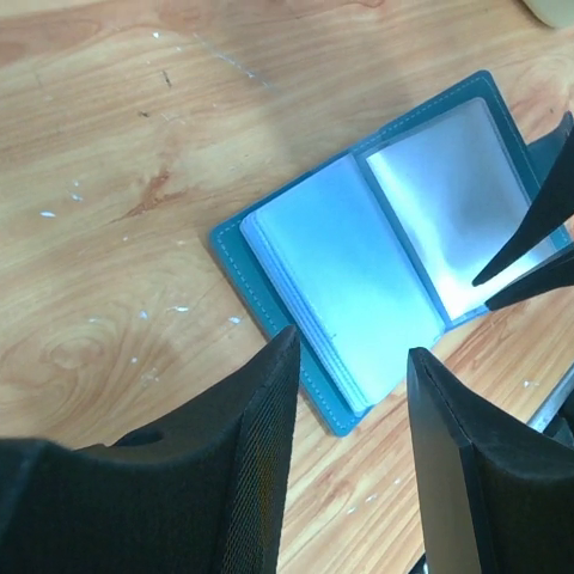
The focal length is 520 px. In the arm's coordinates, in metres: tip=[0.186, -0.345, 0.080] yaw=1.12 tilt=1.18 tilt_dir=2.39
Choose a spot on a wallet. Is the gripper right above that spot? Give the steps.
Wallet: at (353, 257)
Where the gripper would land: (250, 367)
Offset right in the picture ≈ 0.037 m
Offset up in the picture ≈ 0.048 m
Picture right, in the arm's axes = (cos(yaw), sin(yaw)) = (cos(1.12), sin(1.12)) = (0.436, 0.900)
Picture up, in the arm's axes = (-sin(yaw), cos(yaw)) = (-0.900, 0.436)
Move = offset right × picture right + offset up × picture up = 0.037 × (0.436, 0.900) + 0.048 × (-0.900, 0.436) = (-0.027, 0.054) m
Goal = tip + move = (0.186, -0.345) + (-0.027, 0.054) = (0.159, -0.291) m
Distance to move = √((-0.027)² + 0.054²) = 0.060 m
Lined up (within 0.02 m)? 0.060 ≥ 0.02, so no
